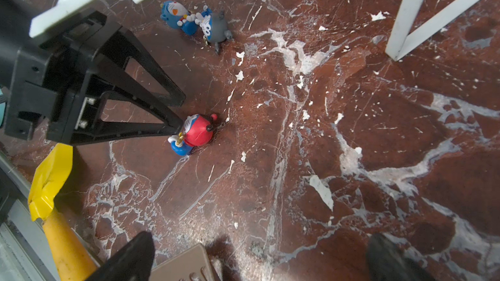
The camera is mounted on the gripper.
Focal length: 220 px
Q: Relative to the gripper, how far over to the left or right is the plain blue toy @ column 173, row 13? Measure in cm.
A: 9.7 cm left
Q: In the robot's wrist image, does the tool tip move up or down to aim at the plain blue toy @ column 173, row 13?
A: up
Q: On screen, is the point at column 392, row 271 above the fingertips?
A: no
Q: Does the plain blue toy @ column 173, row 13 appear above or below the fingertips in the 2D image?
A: above
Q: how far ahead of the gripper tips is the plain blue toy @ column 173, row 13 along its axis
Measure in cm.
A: around 22.6 cm
